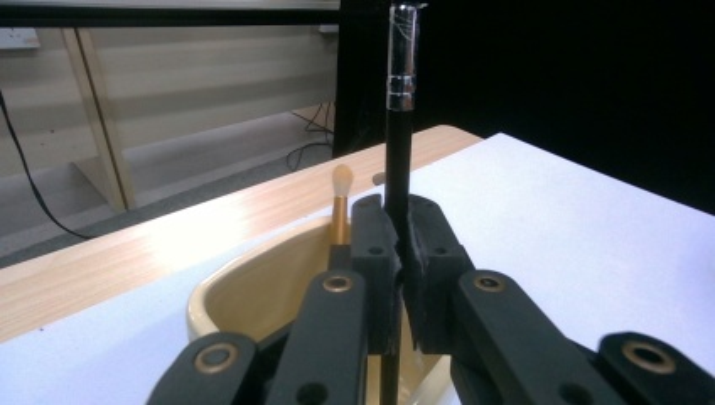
true distance point 215,113 to the tan brush @ 339,203 ... 139.9 centimeters
farther item, point 333,291 vs point 39,250 ... point 39,250
estimated depth of the tan brush @ 339,203 ... 15.8 centimeters
further back: point 564,22 or point 422,272 ... point 564,22
nearest pick (point 215,113, point 651,137) ... point 651,137
point 166,169 ↔ point 564,22 distance ... 141.5 centimeters
depth at point 166,169 ... 144.1 centimeters
